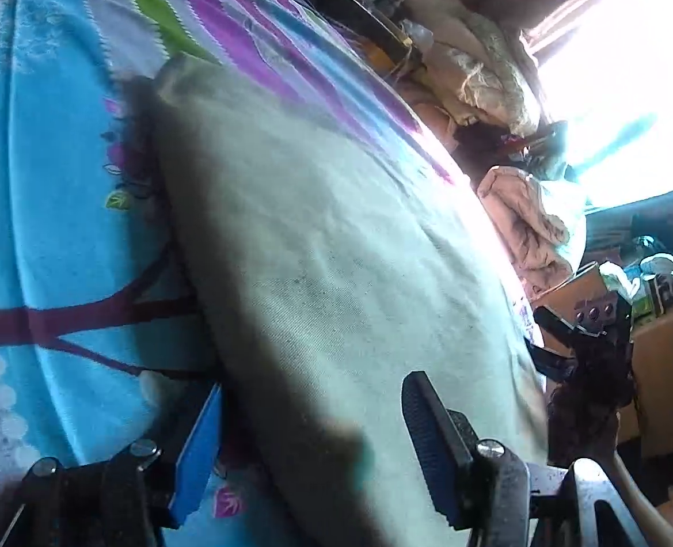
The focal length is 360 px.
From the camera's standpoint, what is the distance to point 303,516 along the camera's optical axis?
0.324 ft

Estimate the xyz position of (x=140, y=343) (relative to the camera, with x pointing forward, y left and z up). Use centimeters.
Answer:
(9.2, 5.8, -2.0)

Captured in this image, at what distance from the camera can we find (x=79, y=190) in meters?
0.096

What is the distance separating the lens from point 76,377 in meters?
0.071

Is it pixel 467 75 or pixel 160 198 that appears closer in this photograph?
pixel 160 198

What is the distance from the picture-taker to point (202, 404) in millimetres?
89

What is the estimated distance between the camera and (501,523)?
5.0 cm

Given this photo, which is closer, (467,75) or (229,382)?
(229,382)

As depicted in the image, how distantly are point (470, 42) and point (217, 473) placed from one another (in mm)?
1801

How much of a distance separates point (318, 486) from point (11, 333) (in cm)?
10.4

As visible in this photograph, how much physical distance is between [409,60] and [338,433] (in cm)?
159.8

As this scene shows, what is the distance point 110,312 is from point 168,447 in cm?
4.5

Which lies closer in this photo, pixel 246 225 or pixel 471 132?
pixel 246 225

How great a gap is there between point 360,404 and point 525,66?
1.860 meters

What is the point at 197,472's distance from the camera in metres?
0.074

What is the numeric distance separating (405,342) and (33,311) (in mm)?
172

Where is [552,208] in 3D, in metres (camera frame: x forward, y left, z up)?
(1.022, -0.735, 0.230)

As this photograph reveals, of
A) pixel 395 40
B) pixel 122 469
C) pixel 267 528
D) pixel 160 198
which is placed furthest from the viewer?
pixel 395 40

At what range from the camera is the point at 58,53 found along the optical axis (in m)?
0.106

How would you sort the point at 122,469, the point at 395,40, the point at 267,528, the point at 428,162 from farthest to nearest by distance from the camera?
the point at 395,40, the point at 428,162, the point at 267,528, the point at 122,469

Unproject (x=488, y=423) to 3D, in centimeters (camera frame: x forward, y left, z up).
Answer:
(22.1, -11.2, -10.6)

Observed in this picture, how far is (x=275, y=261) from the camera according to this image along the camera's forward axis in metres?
0.138

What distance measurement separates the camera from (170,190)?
0.128 metres
